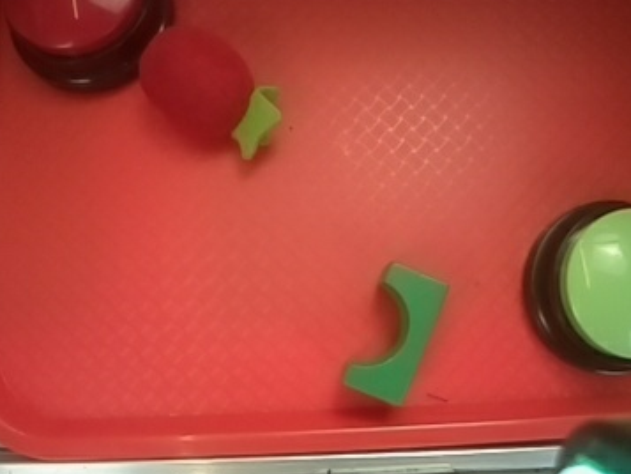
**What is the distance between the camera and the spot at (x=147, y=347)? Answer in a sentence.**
The scene depth at the spot at (x=147, y=347) is 0.299 m.

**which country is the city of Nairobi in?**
Kenya

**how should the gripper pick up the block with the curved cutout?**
Close the jaws across its narrow middle, between the curved cutout and the straight back edge.

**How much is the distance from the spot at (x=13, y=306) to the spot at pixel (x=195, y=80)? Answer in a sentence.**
The distance of the spot at (x=13, y=306) from the spot at pixel (x=195, y=80) is about 0.151 m.

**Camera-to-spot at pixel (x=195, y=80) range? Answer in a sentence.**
The camera is separated from the spot at pixel (x=195, y=80) by 0.287 m.

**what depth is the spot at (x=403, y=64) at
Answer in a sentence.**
The distance from the camera to the spot at (x=403, y=64) is 0.324 m.

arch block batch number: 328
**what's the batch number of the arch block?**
328

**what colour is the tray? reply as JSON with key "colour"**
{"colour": "red"}

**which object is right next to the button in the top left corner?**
The rounded toy with the leafy top is right next to that button.

